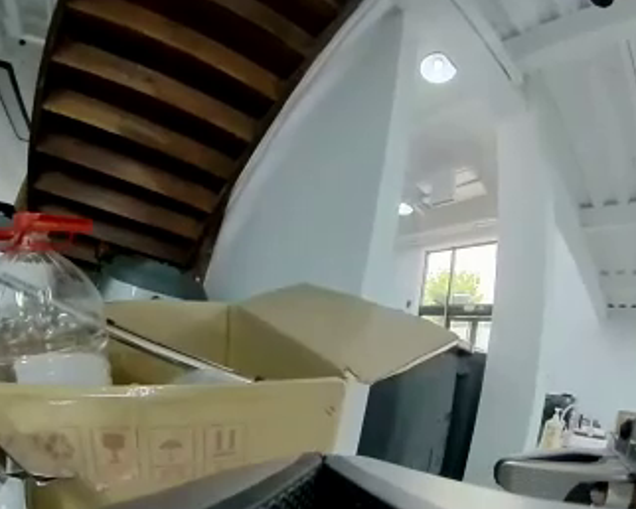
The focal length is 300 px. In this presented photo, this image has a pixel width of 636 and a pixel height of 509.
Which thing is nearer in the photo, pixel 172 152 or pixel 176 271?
pixel 176 271

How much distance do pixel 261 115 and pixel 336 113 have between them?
21.15 inches

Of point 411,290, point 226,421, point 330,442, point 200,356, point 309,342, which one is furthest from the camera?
point 411,290

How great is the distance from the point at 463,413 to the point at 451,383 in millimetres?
327

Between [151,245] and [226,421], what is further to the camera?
[151,245]

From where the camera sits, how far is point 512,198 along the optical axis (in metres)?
1.371

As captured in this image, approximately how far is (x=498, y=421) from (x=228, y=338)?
114.4 centimetres

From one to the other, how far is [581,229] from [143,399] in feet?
11.147

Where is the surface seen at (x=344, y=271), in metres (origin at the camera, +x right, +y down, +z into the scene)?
(0.077, 0.047, 0.861)

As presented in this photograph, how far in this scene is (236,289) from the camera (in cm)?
159.7

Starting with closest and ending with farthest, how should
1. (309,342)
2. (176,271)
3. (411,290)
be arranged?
(309,342) → (176,271) → (411,290)

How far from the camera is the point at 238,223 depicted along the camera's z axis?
1.992 meters

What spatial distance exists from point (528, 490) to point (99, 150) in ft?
7.053

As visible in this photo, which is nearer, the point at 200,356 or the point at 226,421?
the point at 226,421

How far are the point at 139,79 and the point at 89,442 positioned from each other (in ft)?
5.516

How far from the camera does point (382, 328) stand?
55.9 cm

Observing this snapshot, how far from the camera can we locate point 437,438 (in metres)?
0.957

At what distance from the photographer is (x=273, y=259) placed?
1.307 meters

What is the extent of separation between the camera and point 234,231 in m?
2.005

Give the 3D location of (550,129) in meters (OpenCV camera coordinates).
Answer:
(1.390, -0.825, 1.546)

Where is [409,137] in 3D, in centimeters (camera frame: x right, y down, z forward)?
(30.7, -40.6, 99.2)

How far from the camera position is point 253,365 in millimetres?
648

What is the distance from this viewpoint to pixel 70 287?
373mm
